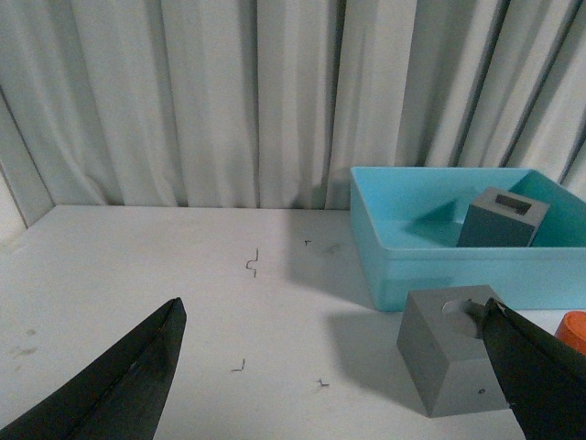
the spot at column 241, row 126 depth estimate: 58.3 cm
further back: the spot at column 322, row 293 or the round-recess cube at column 453, row 352: the spot at column 322, row 293
real distance the round-recess cube at column 453, row 352 to the spot at column 322, row 293: 20.6 cm
closer: the spot at column 575, row 117 or the spot at column 222, row 371: the spot at column 222, row 371
range to the spot at column 247, row 50: 52.2 cm
real distance the spot at column 222, row 371 to the spot at column 463, row 170: 48.5 cm
3D dist the spot at column 287, row 148 to the spot at column 575, row 117: 46.7 cm
